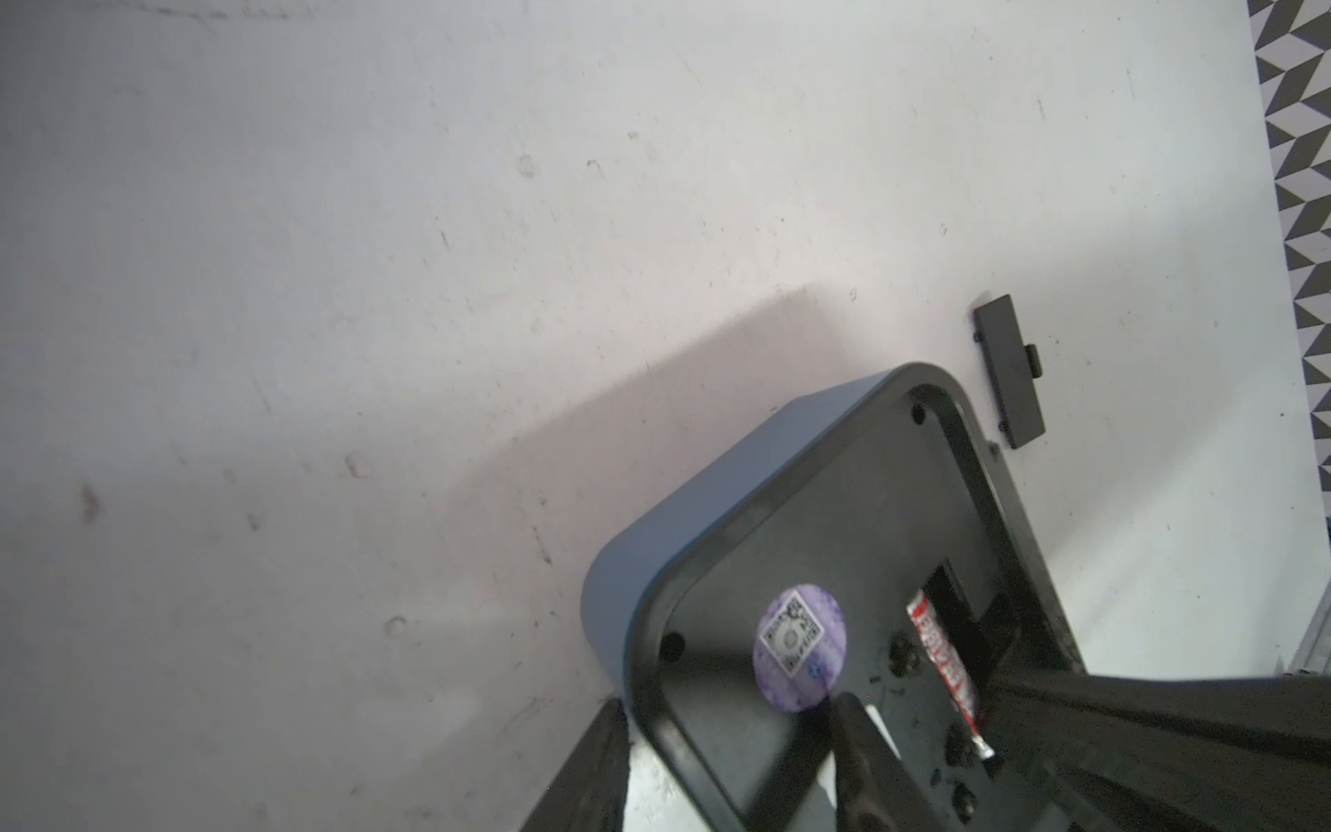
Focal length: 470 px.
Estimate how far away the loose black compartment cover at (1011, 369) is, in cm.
17.3
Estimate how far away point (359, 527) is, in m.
0.092
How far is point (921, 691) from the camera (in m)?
0.111
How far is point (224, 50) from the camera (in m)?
0.088
